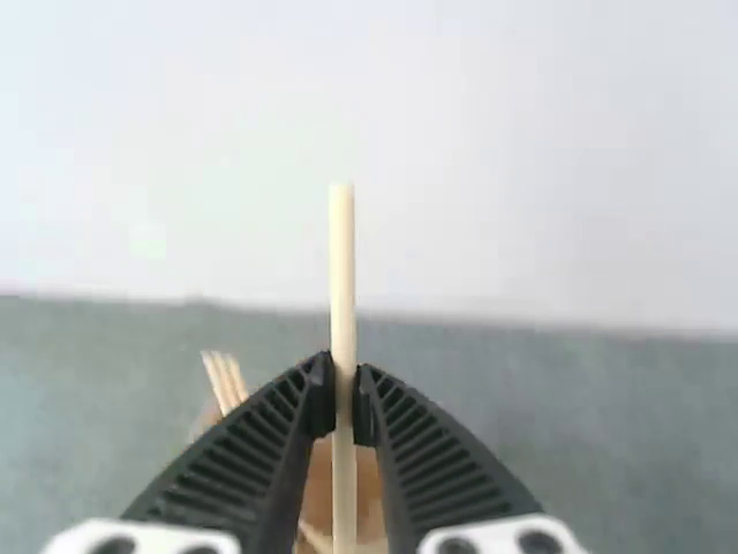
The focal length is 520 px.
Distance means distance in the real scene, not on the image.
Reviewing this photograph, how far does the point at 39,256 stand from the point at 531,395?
1.907 feet

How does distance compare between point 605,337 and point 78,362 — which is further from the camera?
point 78,362

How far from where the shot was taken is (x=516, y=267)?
20.95 inches

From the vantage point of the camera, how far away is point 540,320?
56.4 centimetres

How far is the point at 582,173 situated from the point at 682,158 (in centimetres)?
7.6

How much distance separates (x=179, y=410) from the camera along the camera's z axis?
559mm

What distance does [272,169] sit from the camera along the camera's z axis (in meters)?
0.495

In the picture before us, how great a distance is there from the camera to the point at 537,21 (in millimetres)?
377

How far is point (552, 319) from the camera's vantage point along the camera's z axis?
565 mm

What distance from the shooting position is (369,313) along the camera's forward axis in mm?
604

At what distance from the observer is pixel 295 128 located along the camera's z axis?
1.514 feet

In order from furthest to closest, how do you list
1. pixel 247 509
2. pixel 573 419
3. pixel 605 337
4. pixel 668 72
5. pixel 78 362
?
pixel 78 362 → pixel 605 337 → pixel 573 419 → pixel 668 72 → pixel 247 509

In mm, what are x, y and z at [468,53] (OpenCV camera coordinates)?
(79, -164, 397)

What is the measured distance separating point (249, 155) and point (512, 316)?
0.323 metres

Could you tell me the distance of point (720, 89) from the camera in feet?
1.278

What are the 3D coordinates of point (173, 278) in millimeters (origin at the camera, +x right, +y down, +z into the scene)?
(-227, 9, 625)

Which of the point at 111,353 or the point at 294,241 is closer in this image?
the point at 294,241

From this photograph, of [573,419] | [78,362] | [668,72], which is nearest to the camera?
[668,72]

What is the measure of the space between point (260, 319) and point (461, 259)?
24.5 cm

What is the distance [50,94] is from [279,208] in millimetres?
228

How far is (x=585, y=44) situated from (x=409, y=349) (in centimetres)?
32.6

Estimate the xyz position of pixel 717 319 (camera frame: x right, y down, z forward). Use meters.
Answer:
(0.358, 0.049, 0.533)

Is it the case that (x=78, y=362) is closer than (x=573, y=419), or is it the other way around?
(x=573, y=419)
